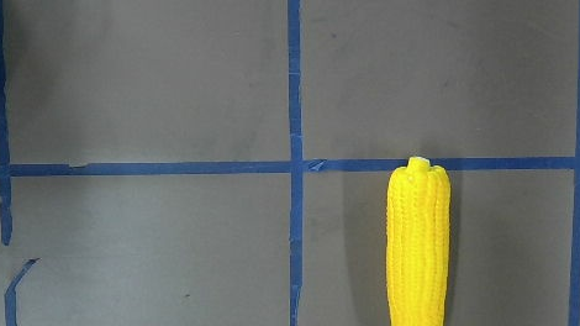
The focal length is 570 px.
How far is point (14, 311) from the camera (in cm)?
49.0
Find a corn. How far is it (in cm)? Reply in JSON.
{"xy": [418, 267], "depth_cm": 43.6}
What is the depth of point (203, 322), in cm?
49.0
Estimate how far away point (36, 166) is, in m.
0.48
